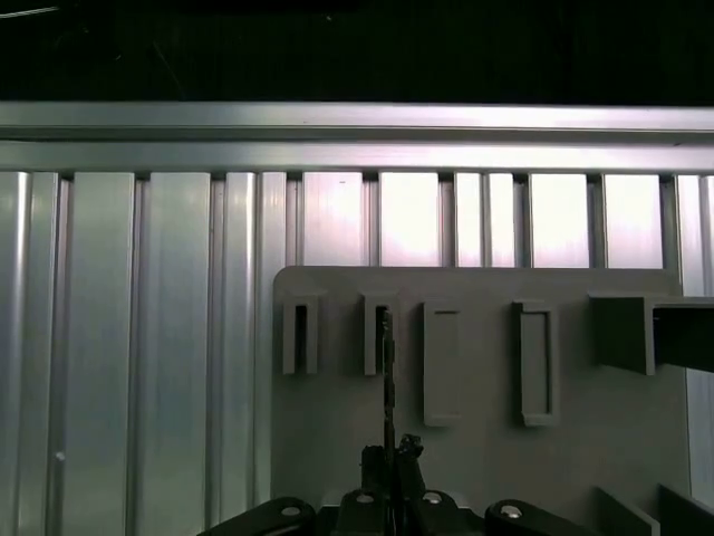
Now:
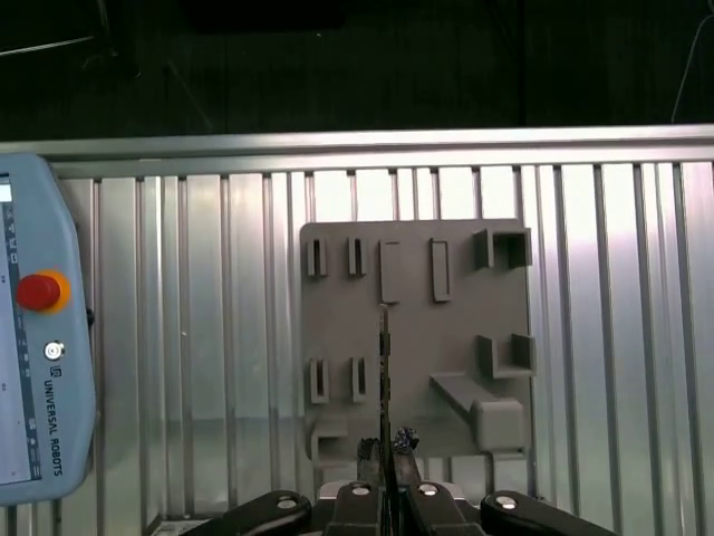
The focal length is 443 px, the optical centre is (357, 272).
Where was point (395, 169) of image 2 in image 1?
[451, 172]
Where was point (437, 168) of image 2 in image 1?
[527, 173]
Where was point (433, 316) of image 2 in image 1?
[515, 448]
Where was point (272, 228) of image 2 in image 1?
[224, 272]
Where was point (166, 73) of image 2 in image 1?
[150, 56]
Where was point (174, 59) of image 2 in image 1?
[160, 41]
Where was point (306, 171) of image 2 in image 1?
[289, 171]
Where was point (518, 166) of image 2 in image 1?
[669, 176]
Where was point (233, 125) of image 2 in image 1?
hidden
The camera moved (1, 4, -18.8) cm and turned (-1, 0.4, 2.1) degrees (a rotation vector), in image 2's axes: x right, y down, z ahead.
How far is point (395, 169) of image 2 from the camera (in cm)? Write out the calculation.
Match in image 1: (451, 172)
Lens distortion: small
Corrected for the turn = (451, 172) rotated by (1, -0.4, -2.1) degrees = (444, 161)
Disparity in x = 444 − 395 = 49 px
Pixels from centre = 444 − 357 = 87 px
Depth = (focal length × move right − pixels from centre × move ahead) ÷ disparity = (443 × 1 − 87 × (-18.8)) ÷ 49 = (443 − (-1635.6)) ÷ 49 = 2078.6 ÷ 49 = 42.4 cm
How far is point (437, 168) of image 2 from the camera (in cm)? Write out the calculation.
Match in image 1: (527, 173)
Lens distortion: small
Corrected for the turn = (527, 173) rotated by (1, -0.4, -2.1) degrees = (520, 159)
Disparity in x = 520 − 437 = 83 px
Pixels from centre = 520 − 357 = 163 px
Depth = (focal length × move right − pixels from centre × move ahead) ÷ disparity = (443 × 1 − 163 × (-18.8)) ÷ 83 = (443 − (-3064.4)) ÷ 83 = 3507.4 ÷ 83 = 42.3 cm
